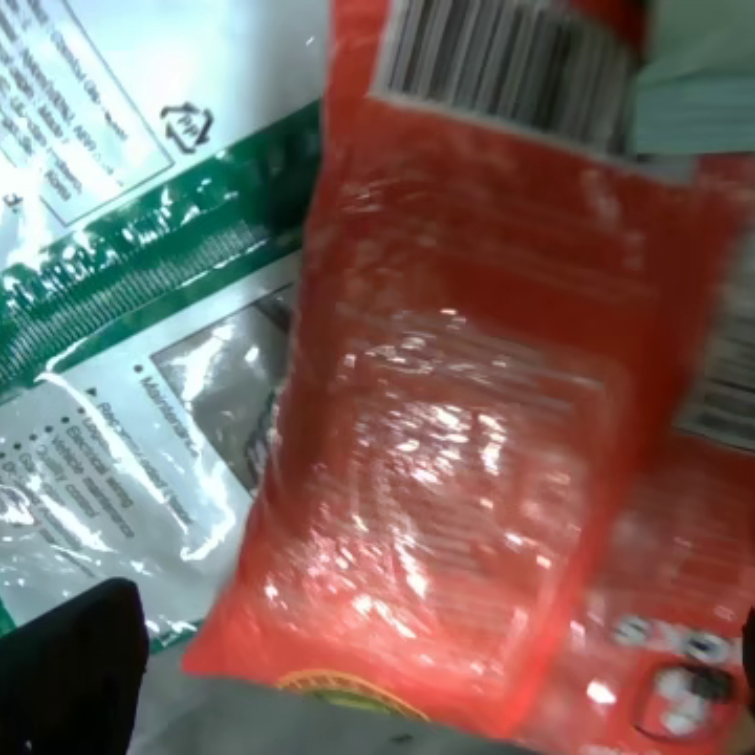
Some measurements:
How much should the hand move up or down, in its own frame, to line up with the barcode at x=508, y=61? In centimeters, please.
7.0 centimetres up

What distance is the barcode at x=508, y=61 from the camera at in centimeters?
8.8 centimetres

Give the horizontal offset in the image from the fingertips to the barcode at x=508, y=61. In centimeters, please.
1.0 centimetres to the right

